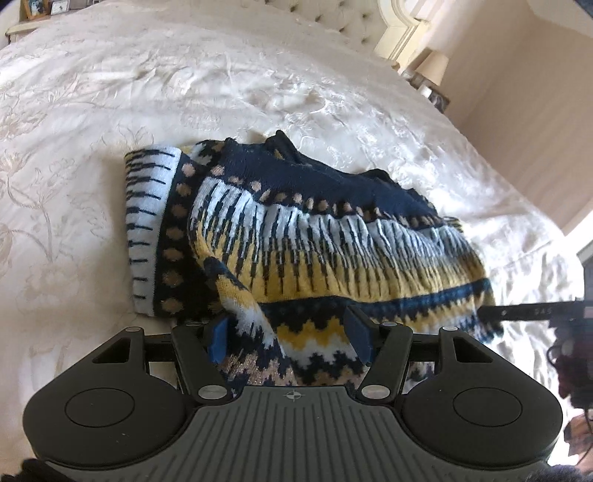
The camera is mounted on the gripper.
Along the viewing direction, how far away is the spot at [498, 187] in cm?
71.4
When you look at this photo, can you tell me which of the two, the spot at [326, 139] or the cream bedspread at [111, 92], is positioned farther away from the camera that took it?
spot at [326, 139]
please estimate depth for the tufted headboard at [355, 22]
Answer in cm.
117.9
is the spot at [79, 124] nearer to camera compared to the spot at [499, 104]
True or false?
true
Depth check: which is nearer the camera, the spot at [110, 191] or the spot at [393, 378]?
spot at [393, 378]
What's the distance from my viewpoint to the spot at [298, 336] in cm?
16.6
